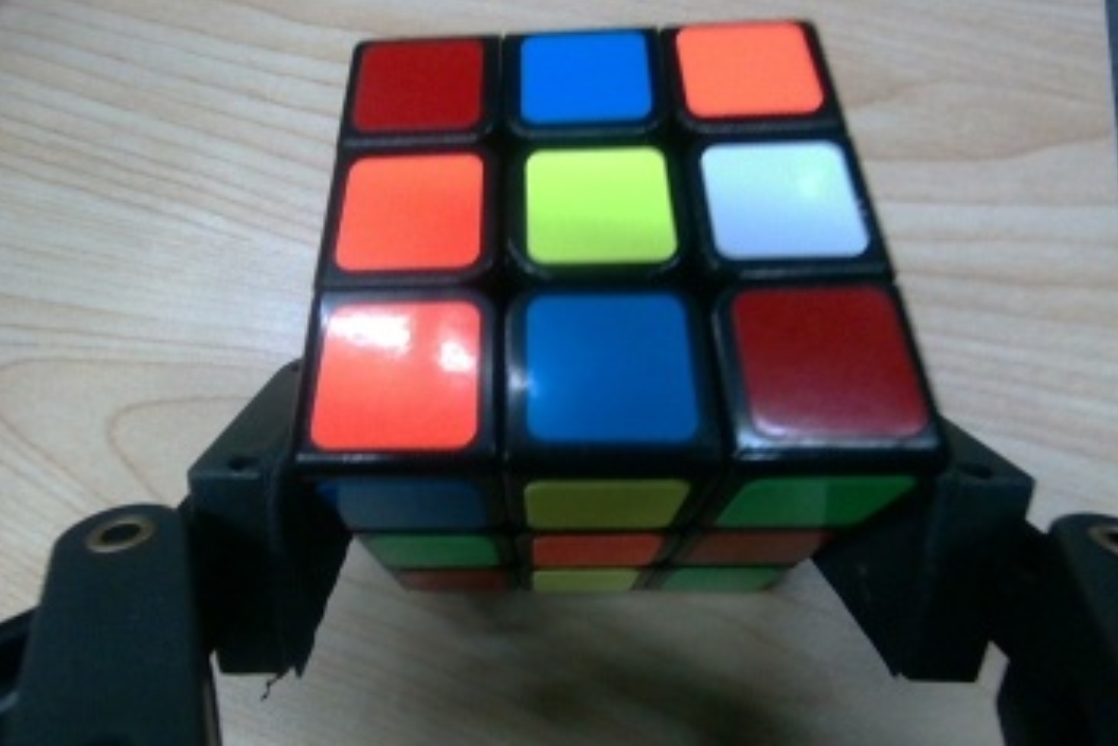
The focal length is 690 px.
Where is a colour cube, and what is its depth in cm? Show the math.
Pixel: (617, 398)
Endpoints: (316, 306), (900, 306)
Size in the image = 900 - 316 = 584 px
Real size ≈ 5.3 cm
Depth = focal length * real size / size in the image = 690 * 5.3 / 584 = 6.3 cm
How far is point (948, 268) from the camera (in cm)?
13.0
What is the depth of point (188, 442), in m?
0.122
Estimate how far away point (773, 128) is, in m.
0.070
